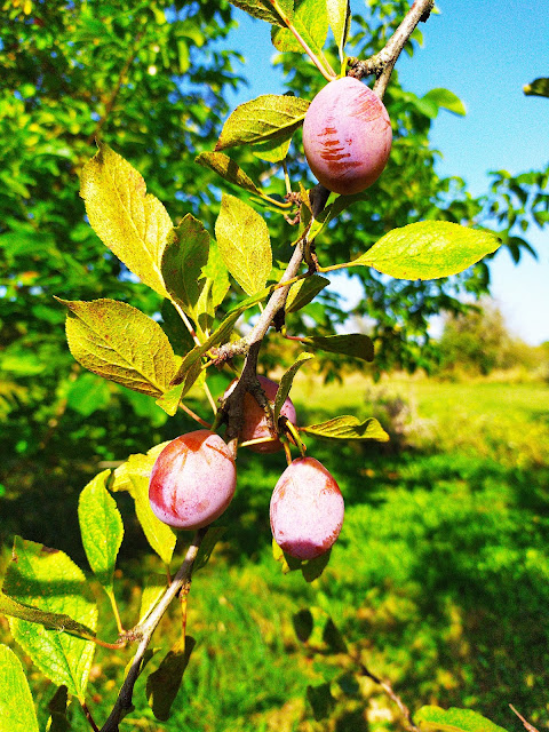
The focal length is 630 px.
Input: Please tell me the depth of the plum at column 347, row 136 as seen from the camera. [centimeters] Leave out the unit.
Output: 22.6
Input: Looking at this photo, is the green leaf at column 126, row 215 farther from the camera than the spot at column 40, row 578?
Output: nope
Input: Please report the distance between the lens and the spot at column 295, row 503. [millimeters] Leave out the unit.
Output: 254
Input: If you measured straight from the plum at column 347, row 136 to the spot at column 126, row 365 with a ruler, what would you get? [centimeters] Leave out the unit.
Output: 11.3
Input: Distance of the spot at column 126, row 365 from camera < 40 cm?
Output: yep
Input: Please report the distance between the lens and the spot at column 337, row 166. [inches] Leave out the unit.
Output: 8.9
